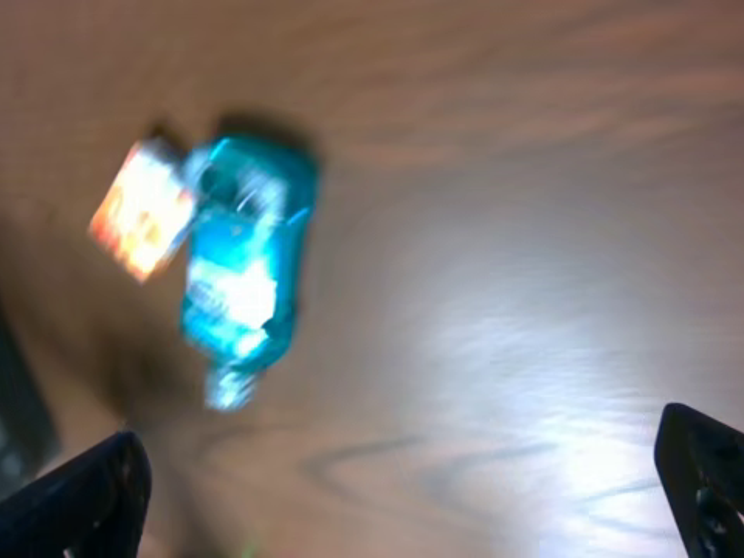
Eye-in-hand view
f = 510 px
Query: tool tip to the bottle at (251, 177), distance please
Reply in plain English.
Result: The bottle at (251, 177) sits 8 inches from the gripper's fingertips.
